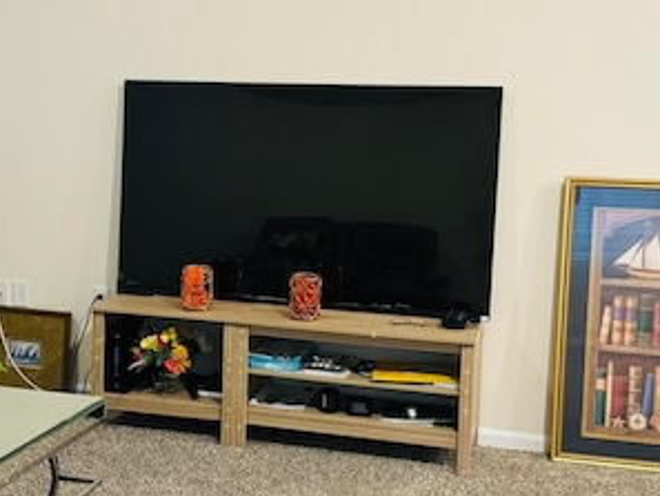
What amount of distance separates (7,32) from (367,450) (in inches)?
85.7

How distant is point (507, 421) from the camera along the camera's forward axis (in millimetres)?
3906

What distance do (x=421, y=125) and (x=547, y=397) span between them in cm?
108

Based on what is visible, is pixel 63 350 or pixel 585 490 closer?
pixel 585 490

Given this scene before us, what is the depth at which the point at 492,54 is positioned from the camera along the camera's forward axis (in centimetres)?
376

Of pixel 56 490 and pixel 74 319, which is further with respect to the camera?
pixel 74 319

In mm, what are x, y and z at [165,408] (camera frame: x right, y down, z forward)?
(-601, 583, 3830)

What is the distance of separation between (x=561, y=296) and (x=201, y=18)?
66.6 inches

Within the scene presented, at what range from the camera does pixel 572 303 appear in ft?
12.3

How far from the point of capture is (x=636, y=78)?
3663 millimetres

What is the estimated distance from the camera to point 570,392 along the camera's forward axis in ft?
12.3

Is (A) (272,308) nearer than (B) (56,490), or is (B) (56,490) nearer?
(B) (56,490)

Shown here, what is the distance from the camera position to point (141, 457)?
11.9ft

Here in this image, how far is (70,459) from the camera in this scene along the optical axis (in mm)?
3578

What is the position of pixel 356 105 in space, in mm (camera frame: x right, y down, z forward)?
(95, -516, 3822)

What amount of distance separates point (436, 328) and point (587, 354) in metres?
0.55

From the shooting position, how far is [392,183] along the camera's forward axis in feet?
12.5

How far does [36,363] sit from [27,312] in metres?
0.21

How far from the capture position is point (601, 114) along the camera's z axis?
370 centimetres

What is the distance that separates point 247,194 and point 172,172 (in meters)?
0.32

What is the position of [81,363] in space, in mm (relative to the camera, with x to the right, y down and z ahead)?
(-1021, 473, 4286)
